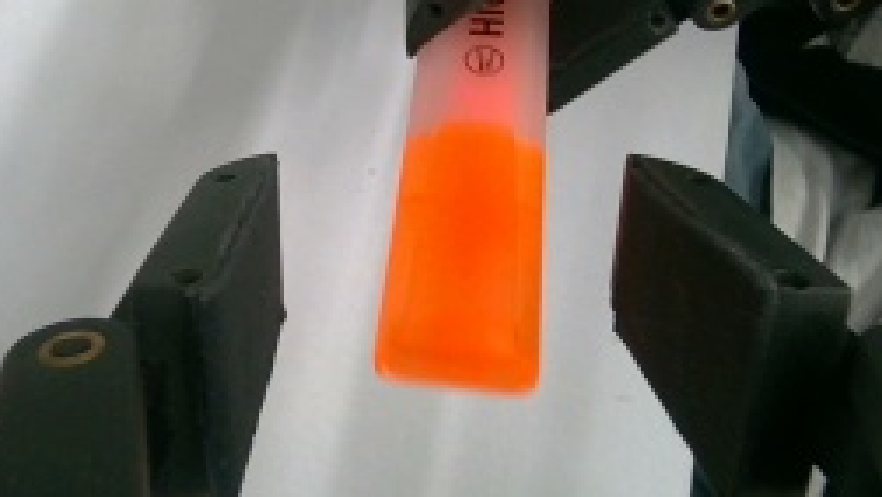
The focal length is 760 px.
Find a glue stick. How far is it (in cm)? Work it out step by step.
Location: (463, 271)
Opposite edges: (403, 171), (543, 182)
Span in pixels = sqrt((543 - 403)**2 + (182 - 171)**2) = 140 px
Physical span ~ 2.3 cm
Distance from the camera = focal length * physical span / span in pixels = 760 * 2.3 / 140 = 12.5 cm
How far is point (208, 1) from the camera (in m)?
0.209
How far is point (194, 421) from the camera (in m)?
0.076
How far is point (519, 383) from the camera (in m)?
0.111
